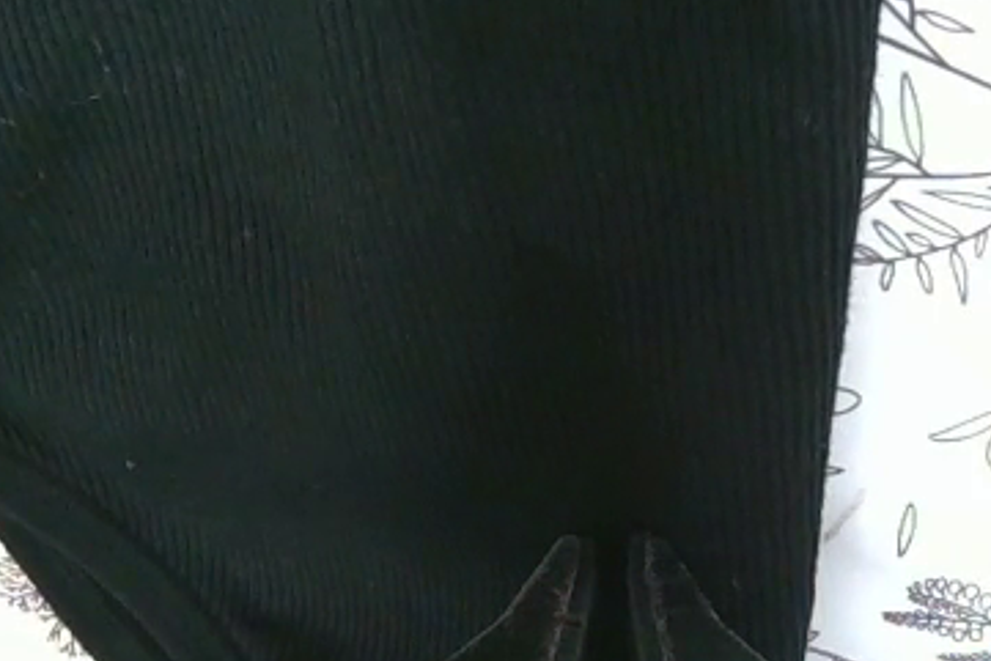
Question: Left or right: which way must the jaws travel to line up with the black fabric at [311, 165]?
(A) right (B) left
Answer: (B) left

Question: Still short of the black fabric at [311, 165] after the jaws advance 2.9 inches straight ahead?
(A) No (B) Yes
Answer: (A) No

